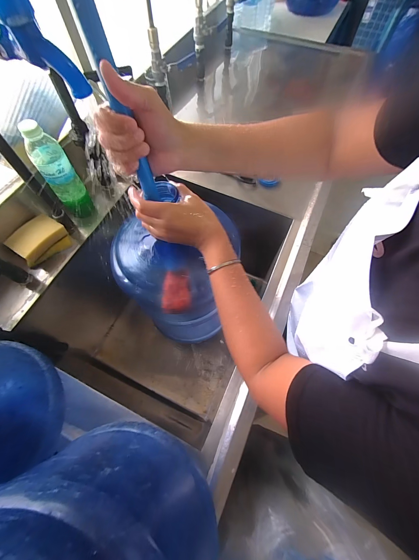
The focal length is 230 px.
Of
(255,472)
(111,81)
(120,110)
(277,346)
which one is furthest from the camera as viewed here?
(255,472)

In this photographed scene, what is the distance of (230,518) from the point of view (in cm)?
36.6

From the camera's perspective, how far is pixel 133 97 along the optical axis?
0.796 ft

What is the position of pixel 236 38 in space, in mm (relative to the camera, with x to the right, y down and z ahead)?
(113, -1018, 982)

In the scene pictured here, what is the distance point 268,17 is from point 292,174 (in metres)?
1.365

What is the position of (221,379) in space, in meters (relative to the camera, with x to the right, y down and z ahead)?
(0.040, 0.322, 0.754)

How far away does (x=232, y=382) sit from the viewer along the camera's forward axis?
16.41 inches

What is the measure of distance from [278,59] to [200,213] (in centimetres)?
98.3

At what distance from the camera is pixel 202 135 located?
0.298 metres

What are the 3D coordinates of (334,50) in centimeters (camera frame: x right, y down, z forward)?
(50.2, -91.8, 92.9)

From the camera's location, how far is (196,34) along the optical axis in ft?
2.314

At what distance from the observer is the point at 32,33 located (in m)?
0.193

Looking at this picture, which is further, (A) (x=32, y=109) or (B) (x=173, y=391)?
(B) (x=173, y=391)

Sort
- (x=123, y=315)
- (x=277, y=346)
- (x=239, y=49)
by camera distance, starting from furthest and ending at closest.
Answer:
1. (x=239, y=49)
2. (x=123, y=315)
3. (x=277, y=346)

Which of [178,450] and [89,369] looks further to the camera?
[89,369]

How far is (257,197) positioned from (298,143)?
0.895ft

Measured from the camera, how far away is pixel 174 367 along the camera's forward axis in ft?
2.501

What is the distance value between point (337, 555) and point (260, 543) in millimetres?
125

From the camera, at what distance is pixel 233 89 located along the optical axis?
1.128 metres

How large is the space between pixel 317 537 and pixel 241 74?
60.09 inches

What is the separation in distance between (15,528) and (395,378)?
0.255 meters

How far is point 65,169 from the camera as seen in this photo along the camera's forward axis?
0.457m

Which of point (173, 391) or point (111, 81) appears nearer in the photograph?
point (111, 81)
